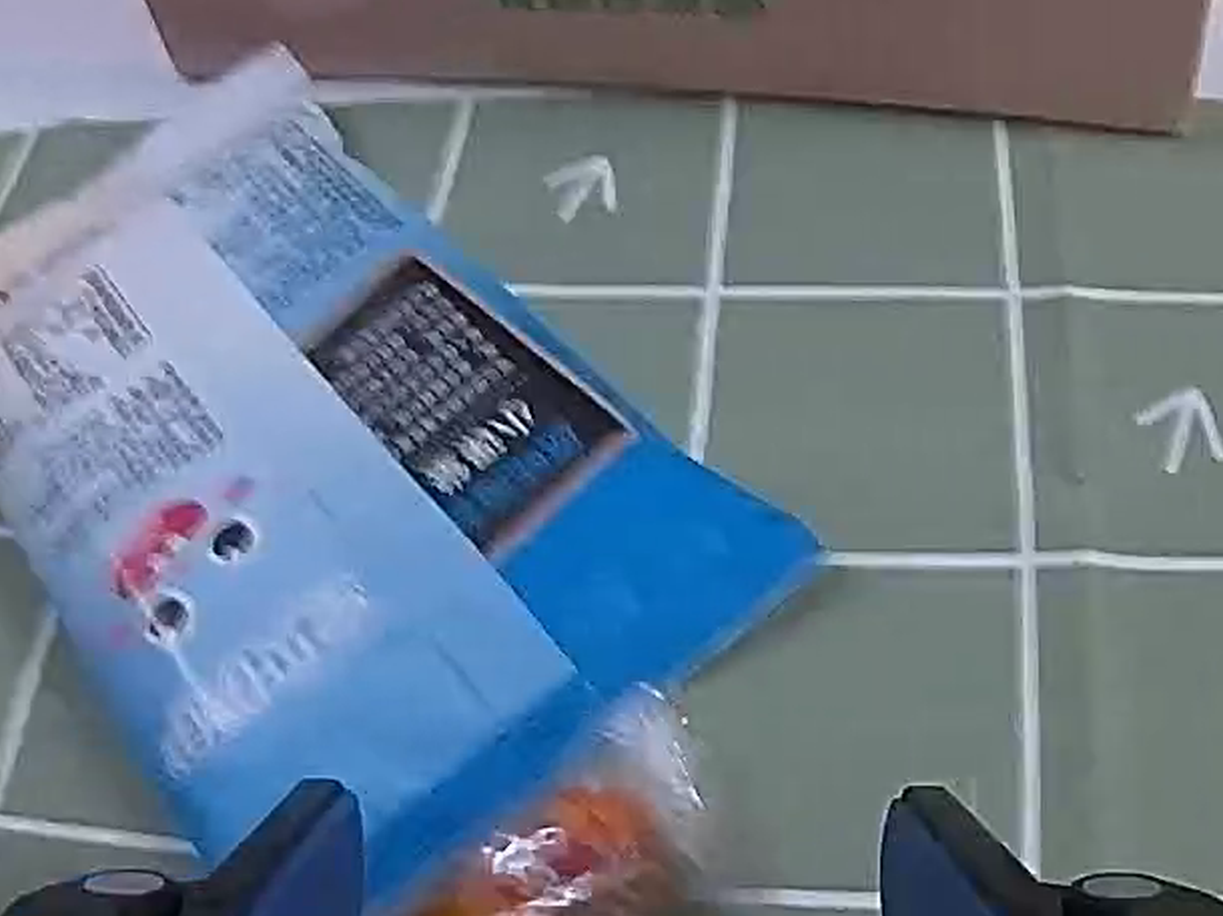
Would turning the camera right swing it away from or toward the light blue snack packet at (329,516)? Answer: away from
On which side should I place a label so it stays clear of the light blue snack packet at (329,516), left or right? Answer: right
